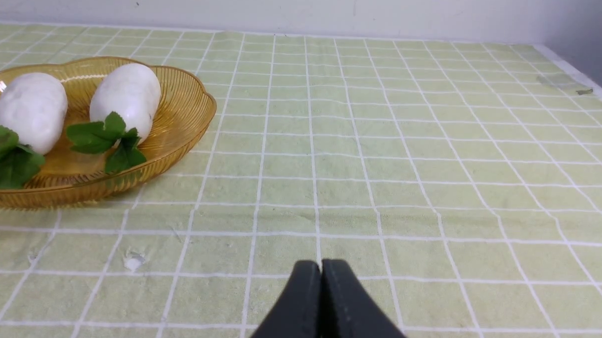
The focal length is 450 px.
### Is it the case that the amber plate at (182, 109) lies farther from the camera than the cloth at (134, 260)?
yes

